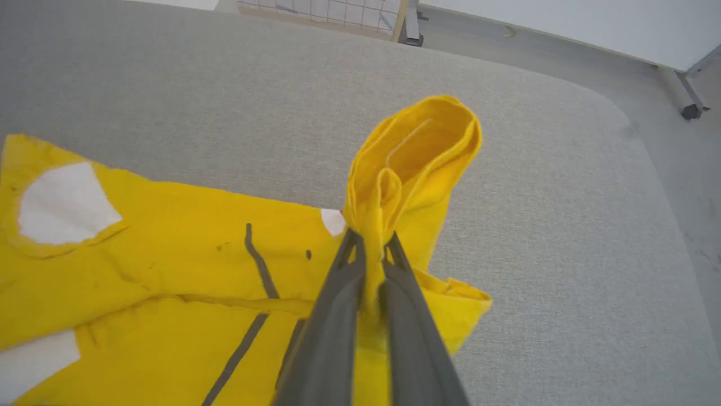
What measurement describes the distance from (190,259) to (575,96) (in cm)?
49.5

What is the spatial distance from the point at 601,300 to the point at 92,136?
47.6 centimetres

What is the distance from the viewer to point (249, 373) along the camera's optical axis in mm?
180

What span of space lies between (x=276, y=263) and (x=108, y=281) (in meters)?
0.11

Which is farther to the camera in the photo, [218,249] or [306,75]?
[306,75]

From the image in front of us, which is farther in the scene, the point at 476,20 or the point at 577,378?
the point at 476,20

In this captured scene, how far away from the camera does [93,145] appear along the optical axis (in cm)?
23.2

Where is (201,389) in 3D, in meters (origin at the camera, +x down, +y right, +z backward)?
(0.119, -0.101, -0.172)

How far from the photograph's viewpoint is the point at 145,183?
21.7 centimetres

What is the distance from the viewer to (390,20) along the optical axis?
783 millimetres

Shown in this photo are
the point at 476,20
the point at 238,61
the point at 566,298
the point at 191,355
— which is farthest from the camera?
the point at 476,20

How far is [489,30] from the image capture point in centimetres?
99.3

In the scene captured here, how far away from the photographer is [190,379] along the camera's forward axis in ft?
0.57

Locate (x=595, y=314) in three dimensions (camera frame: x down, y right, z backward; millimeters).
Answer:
(99, 206, -237)

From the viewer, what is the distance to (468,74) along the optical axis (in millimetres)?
353

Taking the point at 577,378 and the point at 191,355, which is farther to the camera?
the point at 577,378

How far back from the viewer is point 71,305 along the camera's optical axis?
169 millimetres

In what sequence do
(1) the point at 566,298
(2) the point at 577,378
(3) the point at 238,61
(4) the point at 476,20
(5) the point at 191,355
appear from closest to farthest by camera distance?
(5) the point at 191,355, (2) the point at 577,378, (1) the point at 566,298, (3) the point at 238,61, (4) the point at 476,20

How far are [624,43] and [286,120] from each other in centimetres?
128.2

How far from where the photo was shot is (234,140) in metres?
0.25

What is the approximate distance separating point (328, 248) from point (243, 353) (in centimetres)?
9.1

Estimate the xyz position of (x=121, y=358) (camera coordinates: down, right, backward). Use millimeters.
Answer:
(102, -156, -174)

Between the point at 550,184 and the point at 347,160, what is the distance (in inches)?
8.55
